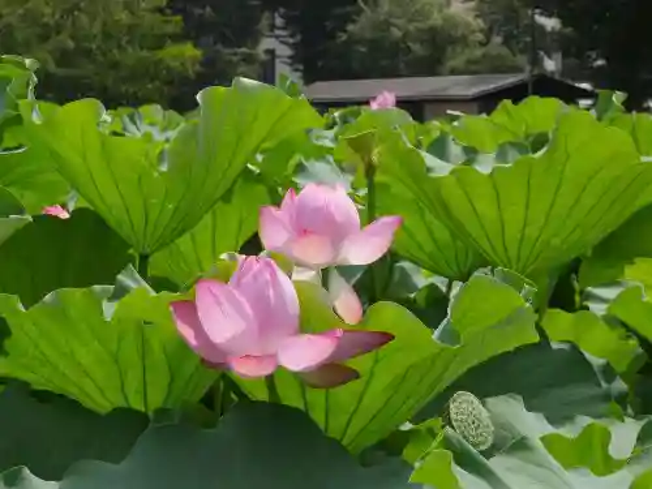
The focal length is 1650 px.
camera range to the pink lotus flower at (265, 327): 1.82 m
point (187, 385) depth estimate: 2.02 m
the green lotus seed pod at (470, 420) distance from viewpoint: 1.99 m
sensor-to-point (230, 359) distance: 1.82 m
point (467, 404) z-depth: 1.99 m
